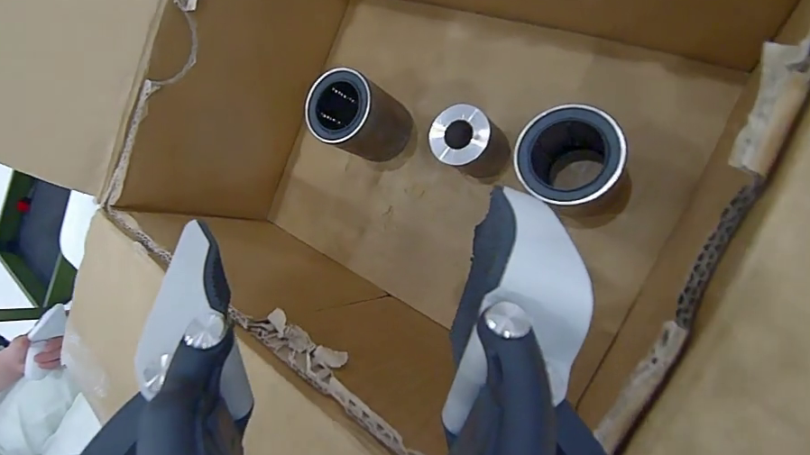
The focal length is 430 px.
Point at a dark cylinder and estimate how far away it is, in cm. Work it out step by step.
Pixel: (382, 131)
Edge pixels: (308, 94), (411, 135)
Size in the image = √((411 − 308)² + (135 − 94)²) = 111 px
Real size ≈ 8.0 cm
Distance = focal length × real size ÷ size in the image = 430 × 8.0 ÷ 111 = 31.0 cm
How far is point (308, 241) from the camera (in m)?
0.373
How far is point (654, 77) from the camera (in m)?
0.245
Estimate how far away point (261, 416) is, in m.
0.189
